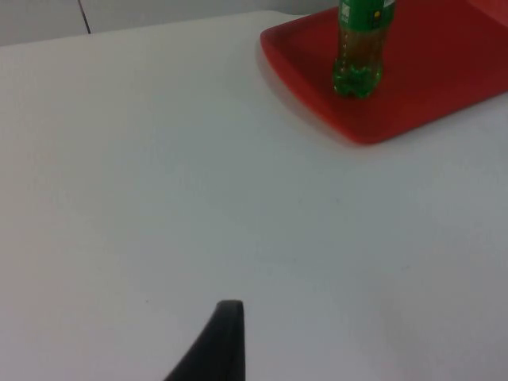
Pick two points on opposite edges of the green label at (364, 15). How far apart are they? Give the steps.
Physical span ≈ 5.8 cm
Opposite edges: (339, 15), (393, 15)
Span in pixels = 393 − 339 = 54 px
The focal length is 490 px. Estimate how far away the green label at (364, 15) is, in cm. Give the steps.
Distance = focal length × physical span ÷ span in pixels = 490 × 5.8 ÷ 54 = 52.6 cm
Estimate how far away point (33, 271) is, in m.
0.47
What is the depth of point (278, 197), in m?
0.52
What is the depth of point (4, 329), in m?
0.43
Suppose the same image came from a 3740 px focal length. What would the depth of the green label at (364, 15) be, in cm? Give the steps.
Distance = focal length × physical span ÷ span in pixels = 3740 × 5.8 ÷ 54 = 401.7 cm
